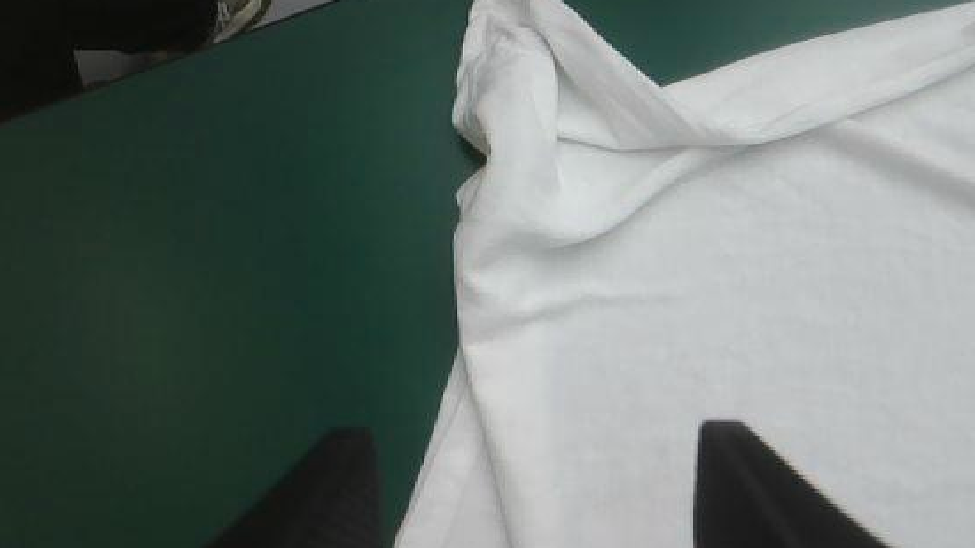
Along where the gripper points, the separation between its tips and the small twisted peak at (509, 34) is 38.8 cm.
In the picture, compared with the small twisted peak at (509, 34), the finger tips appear lower.
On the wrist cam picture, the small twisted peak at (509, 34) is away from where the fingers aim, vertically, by 1.6 cm up.
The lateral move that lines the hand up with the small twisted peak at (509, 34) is 0.8 cm left.
